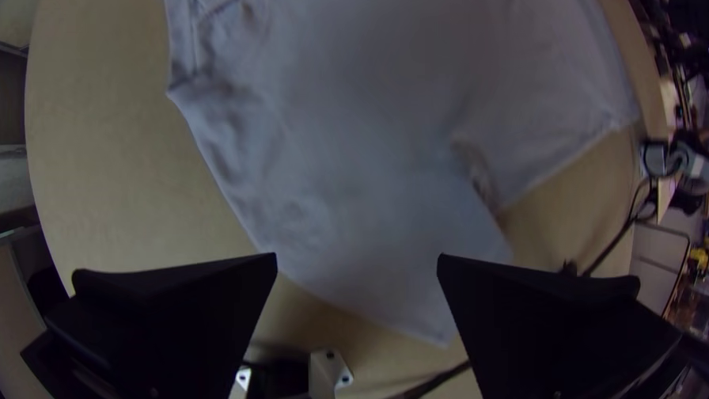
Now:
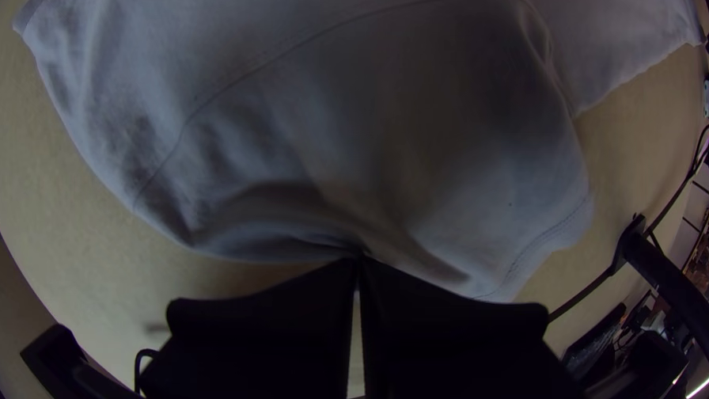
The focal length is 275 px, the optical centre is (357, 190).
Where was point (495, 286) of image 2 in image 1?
hidden
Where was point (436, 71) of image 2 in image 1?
[436, 195]
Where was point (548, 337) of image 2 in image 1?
hidden
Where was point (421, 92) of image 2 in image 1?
[429, 204]
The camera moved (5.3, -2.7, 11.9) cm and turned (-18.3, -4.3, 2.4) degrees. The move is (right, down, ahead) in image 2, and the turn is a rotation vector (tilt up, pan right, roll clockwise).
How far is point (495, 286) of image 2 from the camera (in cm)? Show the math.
Same point in image 1: hidden, so can't triangulate
Depth: about 13.0 cm
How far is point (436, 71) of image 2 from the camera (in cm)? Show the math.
Same point in image 1: (436, 195)
Lens distortion: too large to triangulate
Depth: about 8.6 cm
